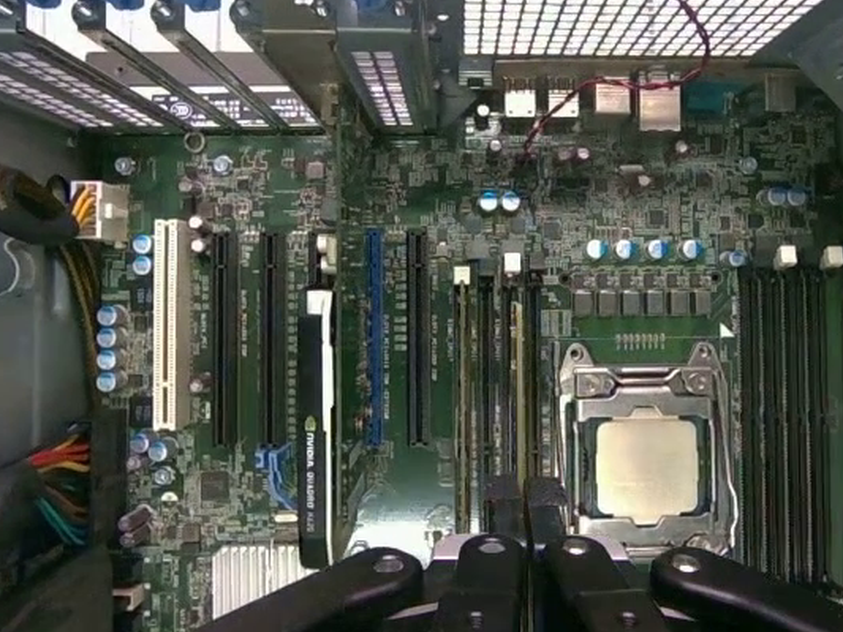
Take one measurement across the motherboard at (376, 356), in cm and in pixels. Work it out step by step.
True span ≈ 31.3 cm
Opposite edges: (109, 377), (839, 320)
Span in the image = sqrt((839 - 109)^2 + (377 - 320)^2) = 732 px
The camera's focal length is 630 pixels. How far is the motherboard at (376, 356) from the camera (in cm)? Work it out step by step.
Depth = focal length * true span / span in the image = 630 * 31.3 / 732 = 26.9 cm
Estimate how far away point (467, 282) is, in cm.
25.2
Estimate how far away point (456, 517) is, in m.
0.265
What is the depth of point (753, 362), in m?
0.269
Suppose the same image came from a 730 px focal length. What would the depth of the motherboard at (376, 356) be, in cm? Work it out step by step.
Depth = focal length * true span / span in the image = 730 * 31.3 / 732 = 31.2 cm
